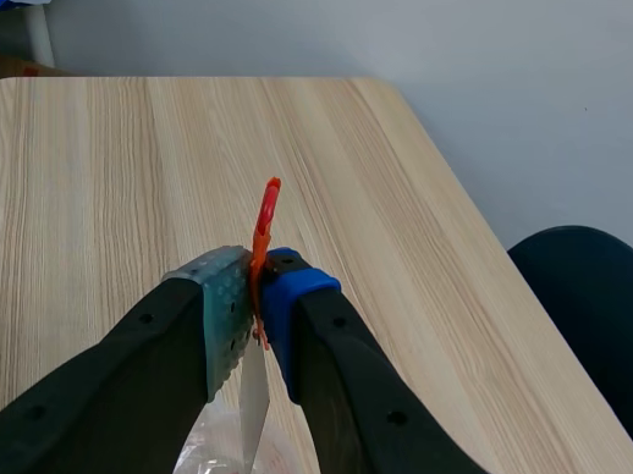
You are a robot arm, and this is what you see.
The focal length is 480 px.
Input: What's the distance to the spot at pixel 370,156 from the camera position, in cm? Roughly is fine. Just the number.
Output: 66
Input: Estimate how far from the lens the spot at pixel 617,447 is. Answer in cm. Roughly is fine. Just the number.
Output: 45
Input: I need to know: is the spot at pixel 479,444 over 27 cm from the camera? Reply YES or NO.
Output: YES.
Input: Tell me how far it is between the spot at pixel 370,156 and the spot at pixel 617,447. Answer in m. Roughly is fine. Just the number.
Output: 0.43
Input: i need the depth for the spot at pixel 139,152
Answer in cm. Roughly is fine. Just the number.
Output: 58
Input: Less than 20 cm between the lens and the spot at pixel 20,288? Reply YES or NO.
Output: NO.
